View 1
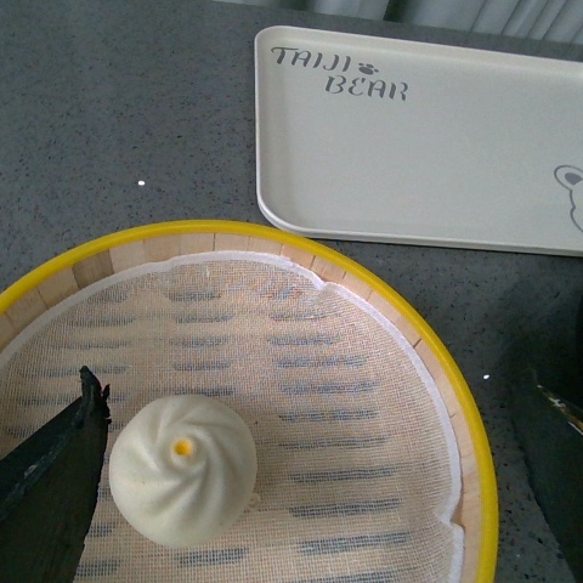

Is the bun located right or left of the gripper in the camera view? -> left
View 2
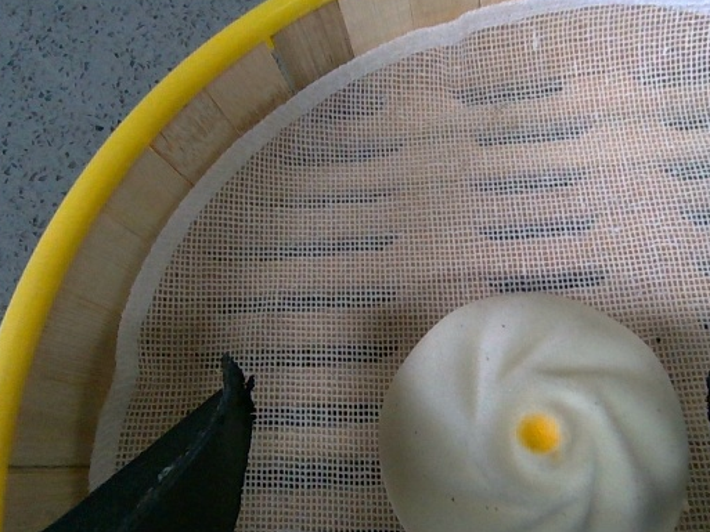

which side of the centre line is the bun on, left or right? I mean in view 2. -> right
